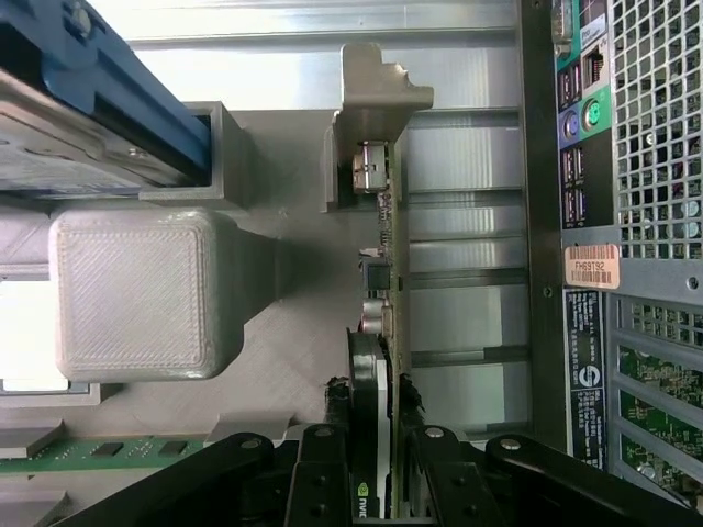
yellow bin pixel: no yellow bin in this image
deeper of point column 225, row 49 and point column 97, row 23: point column 225, row 49
camera depth of the gpu near column 383, row 253: 0.15 m
distance between point column 234, row 211 and point column 511, row 25: 0.17 m
